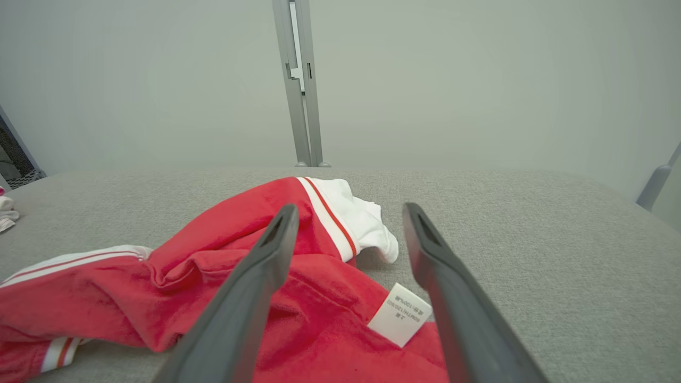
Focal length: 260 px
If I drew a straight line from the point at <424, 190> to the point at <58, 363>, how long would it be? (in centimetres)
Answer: I get 39.1 cm.
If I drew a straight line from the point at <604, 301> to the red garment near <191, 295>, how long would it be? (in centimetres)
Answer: I get 31.4 cm.
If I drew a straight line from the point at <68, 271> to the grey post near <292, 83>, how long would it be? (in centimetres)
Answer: I get 61.3 cm.
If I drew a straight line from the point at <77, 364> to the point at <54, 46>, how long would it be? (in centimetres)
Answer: I get 95.3 cm.
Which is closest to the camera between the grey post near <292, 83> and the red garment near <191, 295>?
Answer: It's the red garment.
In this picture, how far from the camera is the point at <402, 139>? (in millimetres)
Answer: 717 mm from the camera.
